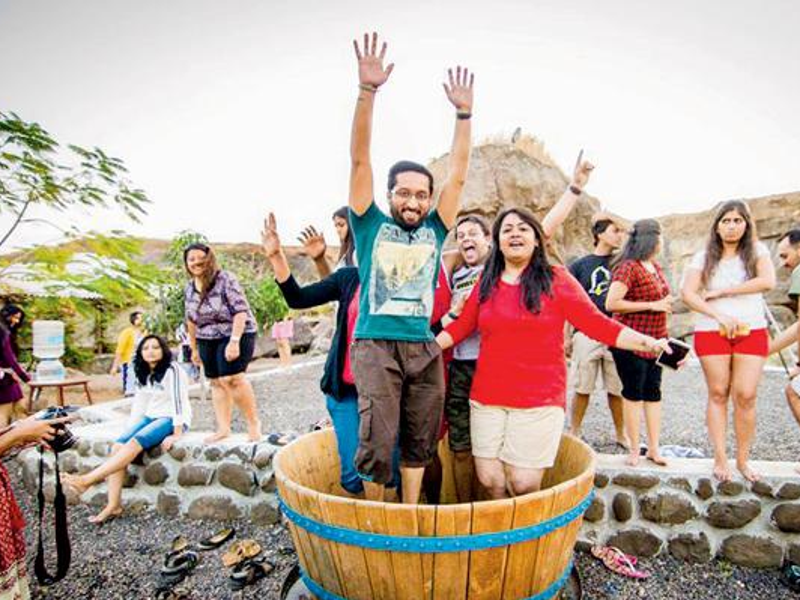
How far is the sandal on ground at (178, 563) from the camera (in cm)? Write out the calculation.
Endpoints: (163, 563), (198, 563)
Physical size ≈ 22.5 cm
Size in the image = 198 − 163 = 35 px
Focal length ≈ 440 px
Depth = focal length × physical size ÷ size in the image = 440 × 22.5 ÷ 35 = 282.9 cm
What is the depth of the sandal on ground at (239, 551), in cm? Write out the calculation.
Endpoints: (221, 561), (261, 545)
Physical size ≈ 28.3 cm
Size in the image = √((261 − 221)² + (561 − 545)²) = 43 px
Depth = focal length × physical size ÷ size in the image = 440 × 28.3 ÷ 43 = 289.6 cm
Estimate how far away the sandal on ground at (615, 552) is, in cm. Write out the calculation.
Endpoints: (590, 551), (635, 556)
Physical size ≈ 28.7 cm
Size in the image = √((635 − 590)² + (556 − 551)²) = 45 px
Depth = focal length × physical size ÷ size in the image = 440 × 28.7 ÷ 45 = 280.6 cm
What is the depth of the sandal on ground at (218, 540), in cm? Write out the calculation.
Endpoints: (197, 550), (236, 530)
Physical size ≈ 30.4 cm
Size in the image = √((236 − 197)² + (550 − 530)²) = 44 px
Depth = focal length × physical size ÷ size in the image = 440 × 30.4 ÷ 44 = 304.0 cm
